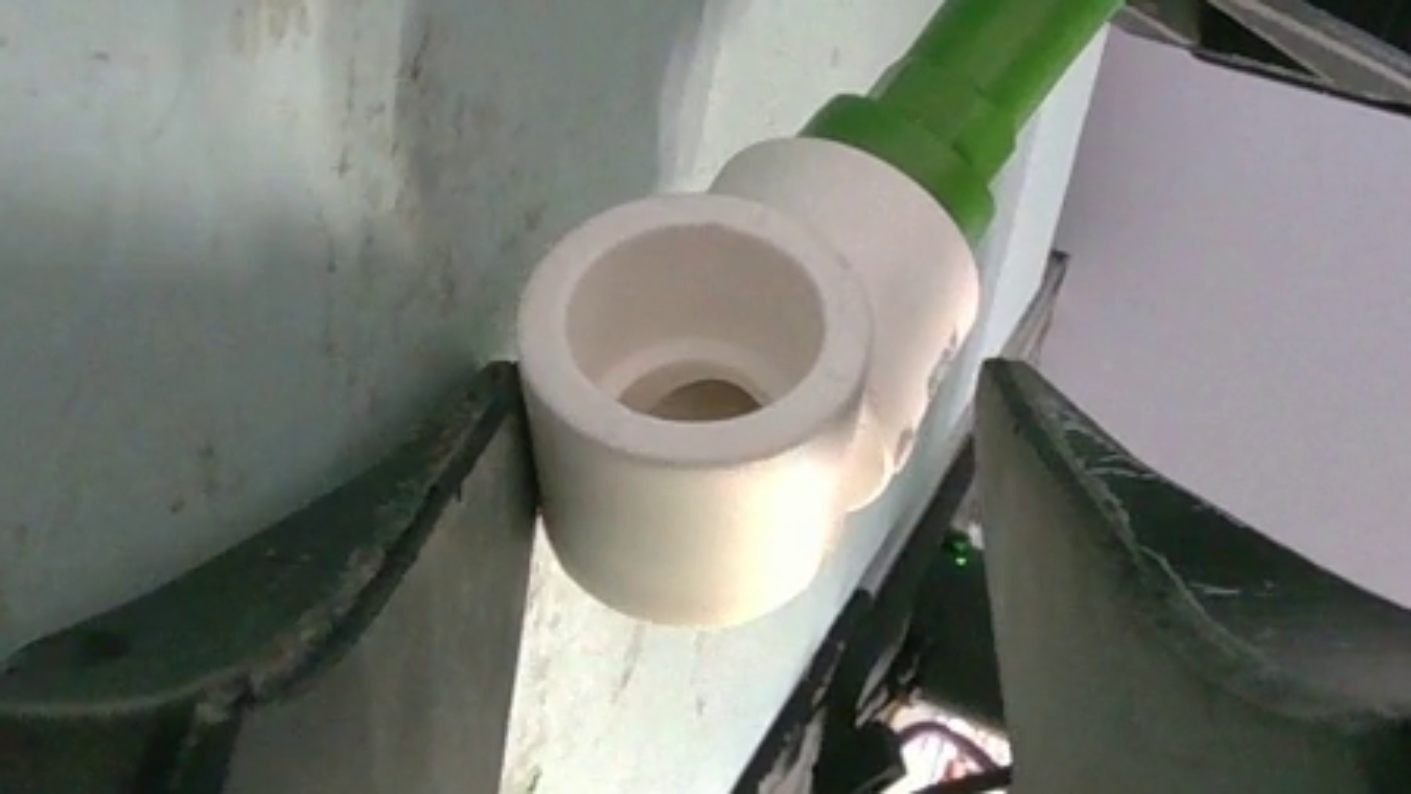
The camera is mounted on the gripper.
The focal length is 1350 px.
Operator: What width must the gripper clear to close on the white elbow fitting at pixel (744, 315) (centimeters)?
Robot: 4.4 cm
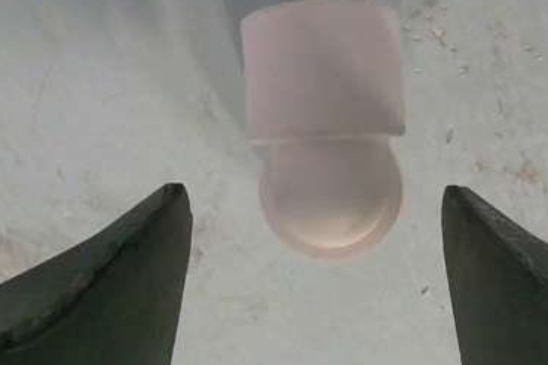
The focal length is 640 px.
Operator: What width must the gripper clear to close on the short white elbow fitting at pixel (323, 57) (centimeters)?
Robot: 3.5 cm
